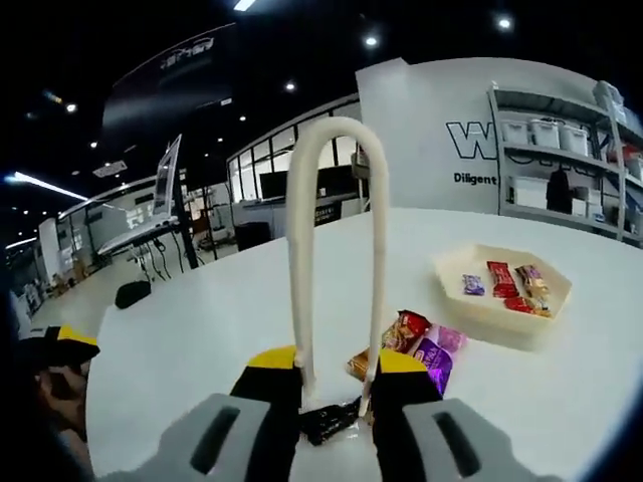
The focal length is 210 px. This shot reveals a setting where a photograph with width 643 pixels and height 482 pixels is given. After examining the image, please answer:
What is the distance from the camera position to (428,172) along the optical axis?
85.53 inches

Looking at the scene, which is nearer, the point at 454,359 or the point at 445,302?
the point at 454,359

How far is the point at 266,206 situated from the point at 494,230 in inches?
87.56

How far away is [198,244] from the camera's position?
13.450 ft

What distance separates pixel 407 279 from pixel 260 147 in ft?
17.121

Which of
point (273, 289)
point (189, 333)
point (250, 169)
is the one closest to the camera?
point (189, 333)

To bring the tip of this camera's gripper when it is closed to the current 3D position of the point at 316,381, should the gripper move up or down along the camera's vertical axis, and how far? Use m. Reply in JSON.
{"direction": "down", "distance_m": 0.044}

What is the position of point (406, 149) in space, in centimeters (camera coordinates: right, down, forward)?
(88.7, -125.0, 220.9)

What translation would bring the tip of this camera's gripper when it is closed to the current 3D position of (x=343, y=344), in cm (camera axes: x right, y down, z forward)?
(-0.1, 2.9, 5.3)

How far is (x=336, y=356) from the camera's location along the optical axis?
0.549 feet

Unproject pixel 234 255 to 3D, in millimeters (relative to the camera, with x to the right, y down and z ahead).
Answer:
(-247, 6, 495)

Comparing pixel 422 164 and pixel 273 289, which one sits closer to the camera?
pixel 273 289

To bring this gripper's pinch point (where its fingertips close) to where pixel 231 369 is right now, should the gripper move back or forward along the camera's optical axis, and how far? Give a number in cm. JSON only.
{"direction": "forward", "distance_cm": 2.6}

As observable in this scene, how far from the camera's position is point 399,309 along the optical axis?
0.730ft

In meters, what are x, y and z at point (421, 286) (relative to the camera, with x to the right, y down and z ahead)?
(0.119, 0.045, 0.262)

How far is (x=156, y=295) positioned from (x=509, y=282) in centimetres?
57.3

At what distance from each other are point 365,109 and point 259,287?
8.954ft

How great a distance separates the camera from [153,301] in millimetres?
276

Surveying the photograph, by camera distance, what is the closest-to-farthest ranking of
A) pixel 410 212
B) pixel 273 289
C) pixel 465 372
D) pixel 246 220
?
pixel 465 372
pixel 273 289
pixel 410 212
pixel 246 220

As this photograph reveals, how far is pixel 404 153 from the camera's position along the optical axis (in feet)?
7.362

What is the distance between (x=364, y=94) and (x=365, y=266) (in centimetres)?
275.4

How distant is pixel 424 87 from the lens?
1.753m

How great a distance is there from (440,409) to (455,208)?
8.350ft

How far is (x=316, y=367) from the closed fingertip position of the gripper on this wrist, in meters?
0.054

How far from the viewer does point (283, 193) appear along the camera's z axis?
260.2 cm

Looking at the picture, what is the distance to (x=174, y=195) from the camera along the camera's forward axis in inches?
22.11

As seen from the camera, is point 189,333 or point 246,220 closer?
point 189,333
